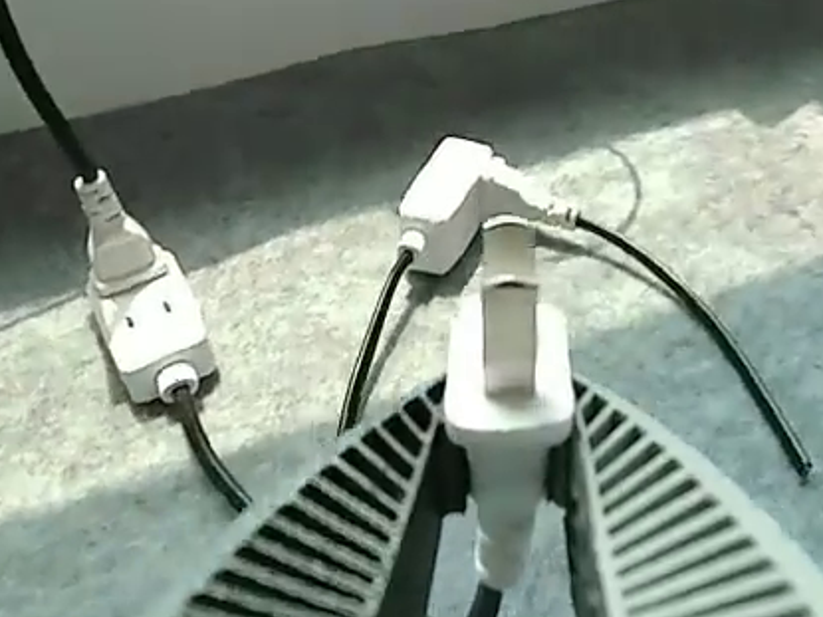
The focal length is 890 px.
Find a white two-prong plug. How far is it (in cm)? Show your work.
Position in the image: (145, 312)
Edge pixels: (94, 181), (177, 389)
Size in pixels = √((177 - 94)² + (389 - 181)²) = 224 px
Real size ≈ 7.0 cm
Distance from the camera = focal length · real size / size in pixels = 890 · 7.0 / 224 = 27.8 cm
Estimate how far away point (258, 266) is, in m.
0.334
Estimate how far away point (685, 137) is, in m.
0.394
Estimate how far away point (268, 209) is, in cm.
36.1
